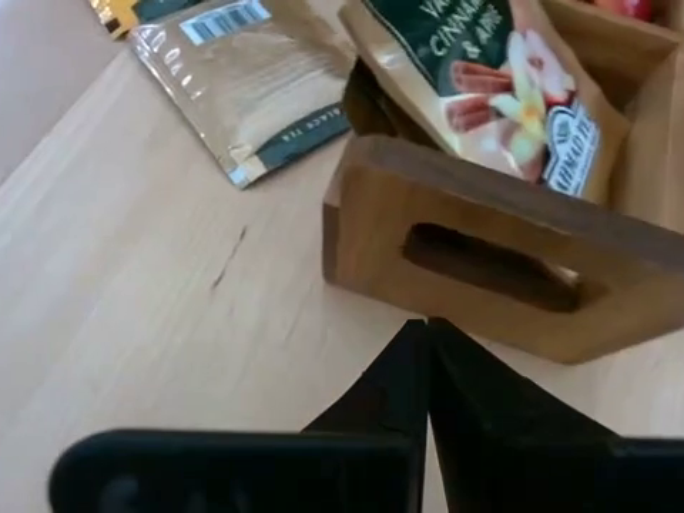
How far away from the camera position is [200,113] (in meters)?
0.161

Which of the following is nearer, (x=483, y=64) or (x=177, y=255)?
(x=483, y=64)

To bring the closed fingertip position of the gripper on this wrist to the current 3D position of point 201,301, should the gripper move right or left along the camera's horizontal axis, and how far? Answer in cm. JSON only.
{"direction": "left", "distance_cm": 5.7}

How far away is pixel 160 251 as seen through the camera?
14.1 centimetres

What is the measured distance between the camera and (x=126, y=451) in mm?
35

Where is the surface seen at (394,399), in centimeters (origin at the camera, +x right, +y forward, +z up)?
(0.7, 6.5, -2.0)

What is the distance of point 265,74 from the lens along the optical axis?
0.554ft

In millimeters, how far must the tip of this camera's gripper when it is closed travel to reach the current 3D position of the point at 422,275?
16

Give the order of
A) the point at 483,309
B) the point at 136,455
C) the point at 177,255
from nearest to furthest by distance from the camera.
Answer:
1. the point at 136,455
2. the point at 483,309
3. the point at 177,255

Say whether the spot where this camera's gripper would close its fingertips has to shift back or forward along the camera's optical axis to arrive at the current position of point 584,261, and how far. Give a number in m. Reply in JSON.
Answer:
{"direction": "back", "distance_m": 0.027}

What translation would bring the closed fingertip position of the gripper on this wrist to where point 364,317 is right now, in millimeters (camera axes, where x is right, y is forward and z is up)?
(-10, 27, 2)

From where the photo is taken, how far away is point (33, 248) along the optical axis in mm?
140

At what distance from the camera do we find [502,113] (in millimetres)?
100

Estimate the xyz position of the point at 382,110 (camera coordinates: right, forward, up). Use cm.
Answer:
(0.9, 9.7, 3.1)

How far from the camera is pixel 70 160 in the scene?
15.2 centimetres

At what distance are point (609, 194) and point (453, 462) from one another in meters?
0.090

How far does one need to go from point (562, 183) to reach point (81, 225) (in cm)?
13.6

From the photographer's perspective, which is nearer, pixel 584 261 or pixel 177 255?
pixel 584 261

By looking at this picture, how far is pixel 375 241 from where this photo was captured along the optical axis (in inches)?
4.12

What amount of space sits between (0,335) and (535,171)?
145 mm

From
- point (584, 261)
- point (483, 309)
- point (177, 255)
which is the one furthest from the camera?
point (177, 255)

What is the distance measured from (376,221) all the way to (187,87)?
0.105 m

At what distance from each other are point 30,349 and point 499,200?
0.416 ft

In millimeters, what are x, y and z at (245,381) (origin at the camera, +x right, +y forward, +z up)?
(-26, 128, -34)

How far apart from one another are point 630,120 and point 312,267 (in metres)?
0.103

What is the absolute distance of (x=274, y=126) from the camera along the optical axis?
0.524ft
